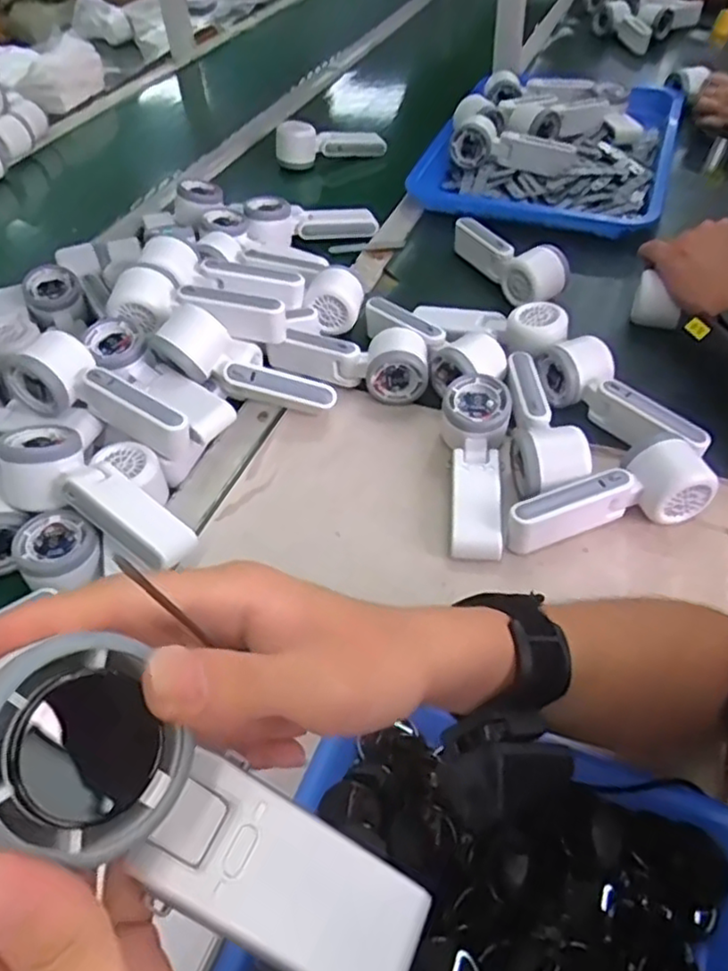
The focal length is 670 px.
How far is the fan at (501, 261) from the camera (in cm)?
76.3
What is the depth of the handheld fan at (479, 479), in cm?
56.2
